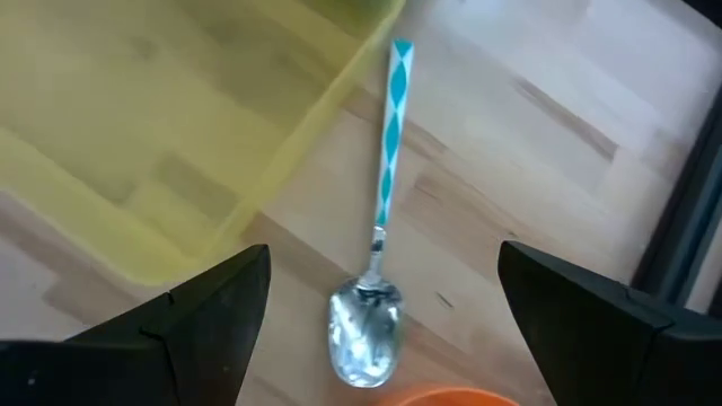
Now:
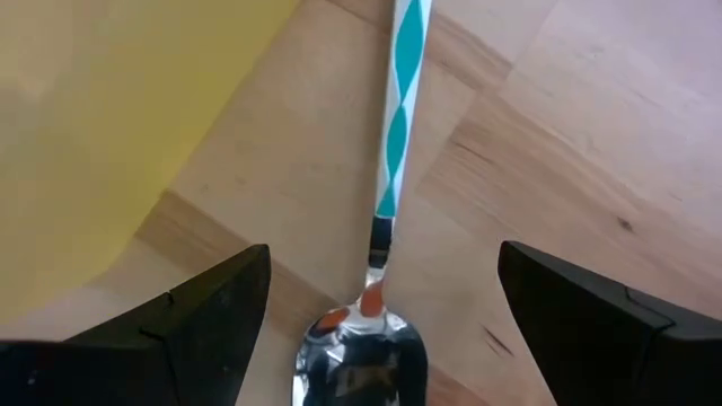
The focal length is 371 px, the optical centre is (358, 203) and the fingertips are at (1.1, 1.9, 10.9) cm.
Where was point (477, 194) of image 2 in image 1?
[429, 215]
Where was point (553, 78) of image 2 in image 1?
[470, 155]
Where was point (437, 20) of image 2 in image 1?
[407, 124]
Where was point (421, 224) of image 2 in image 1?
[398, 231]
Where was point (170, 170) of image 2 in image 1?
[259, 199]
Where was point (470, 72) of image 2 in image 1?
[425, 151]
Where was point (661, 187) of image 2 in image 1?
[530, 215]
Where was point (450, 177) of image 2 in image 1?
[414, 205]
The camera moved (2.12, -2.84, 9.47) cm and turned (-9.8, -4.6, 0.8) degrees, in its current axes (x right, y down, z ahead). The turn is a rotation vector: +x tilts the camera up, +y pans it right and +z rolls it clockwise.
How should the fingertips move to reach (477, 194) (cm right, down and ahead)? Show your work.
Same point in image 1: (429, 215)
Lens distortion: small
With the camera's turn undone = (429, 215) rotated by (9.8, 4.6, -0.8) degrees = (461, 150)
Disparity in y = 150 - 194 = -44 px
Pixels from centre = 150 - 203 = -53 px
Depth = (focal length * move down - pixels from centre * move ahead) / disparity = (371 * (-2.84) - (-53) * 9.47) / (-44) = (-1053.64 - (-501.91)) / (-44) = -551.73 / (-44) = 12.5 cm
Right of the camera = (x - centre x) * depth / focal length = (477 - 358) * 12.5 / 371 = 4.0 cm
Down from the camera = (y - centre y) * depth / focal length = (194 - 203) * 12.5 / 371 = -0.3 cm
From the fingertips = (right, down, depth) - fingertips = (4.0, -0.3, 12.5) - (1.1, 1.9, 10.9) = (2.9, -2.2, 1.6) cm
Is that point where the fingertips would close? no
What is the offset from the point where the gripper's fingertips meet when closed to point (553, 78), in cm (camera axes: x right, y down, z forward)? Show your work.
Same point in image 1: (470, 155)
Lens distortion: small
With the camera's turn undone = (470, 155) rotated by (9.8, 4.6, -0.8) degrees = (507, 84)
Disparity in x = 507 - 553 = -46 px
Pixels from centre = 507 - 358 = 149 px
Depth = (focal length * move right - pixels from centre * move ahead) / disparity = (371 * 2.12 - 149 * 9.47) / (-46) = (786.52 - 1411.03) / (-46) = -624.51 / (-46) = 13.6 cm
Right of the camera = (x - centre x) * depth / focal length = (553 - 358) * 13.6 / 371 = 7.1 cm
Down from the camera = (y - centre y) * depth / focal length = (78 - 203) * 13.6 / 371 = -4.6 cm
From the fingertips = (right, down, depth) - fingertips = (7.1, -4.6, 13.6) - (1.1, 1.9, 10.9) = (6.0, -6.5, 2.7) cm
Is that point where the fingertips would close? no
